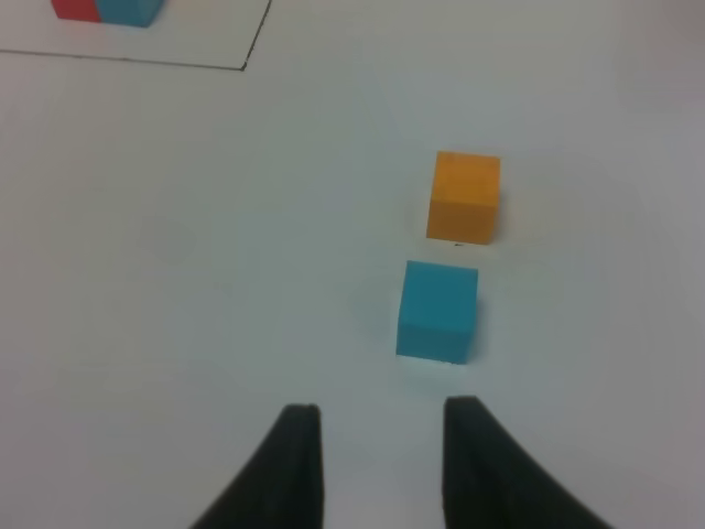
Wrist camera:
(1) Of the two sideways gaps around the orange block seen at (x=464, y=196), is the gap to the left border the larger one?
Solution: Yes
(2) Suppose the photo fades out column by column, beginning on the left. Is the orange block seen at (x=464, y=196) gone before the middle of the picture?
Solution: No
